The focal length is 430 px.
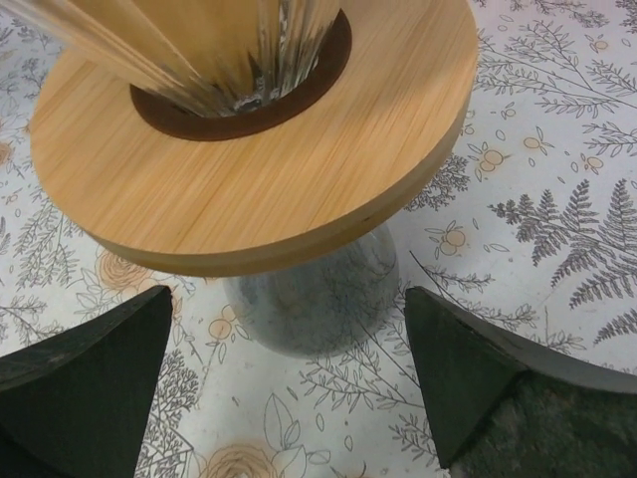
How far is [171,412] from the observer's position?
0.208 m

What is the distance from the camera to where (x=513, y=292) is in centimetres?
21.8

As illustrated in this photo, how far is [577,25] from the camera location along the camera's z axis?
12.01 inches

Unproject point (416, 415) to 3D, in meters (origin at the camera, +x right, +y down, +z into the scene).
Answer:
(0.043, 0.079, 0.195)

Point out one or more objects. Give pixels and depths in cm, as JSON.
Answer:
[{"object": "dripper", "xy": [262, 170], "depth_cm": 9.2}]

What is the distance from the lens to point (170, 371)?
0.219m

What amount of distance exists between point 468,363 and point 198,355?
0.160 m

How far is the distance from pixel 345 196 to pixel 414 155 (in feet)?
0.054

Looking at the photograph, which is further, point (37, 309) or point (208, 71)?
point (37, 309)

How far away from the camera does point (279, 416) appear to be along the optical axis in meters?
0.201

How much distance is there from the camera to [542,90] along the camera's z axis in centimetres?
28.1

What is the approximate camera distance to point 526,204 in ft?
0.791

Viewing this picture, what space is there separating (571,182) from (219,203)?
0.223m

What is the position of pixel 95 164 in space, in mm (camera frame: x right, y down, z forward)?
(-54, -18, 101)

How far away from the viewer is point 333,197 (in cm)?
8.7

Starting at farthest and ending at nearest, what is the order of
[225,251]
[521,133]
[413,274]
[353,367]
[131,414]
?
[521,133] > [413,274] > [353,367] > [131,414] > [225,251]

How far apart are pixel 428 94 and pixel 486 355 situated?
0.186 feet

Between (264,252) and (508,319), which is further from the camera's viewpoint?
(508,319)
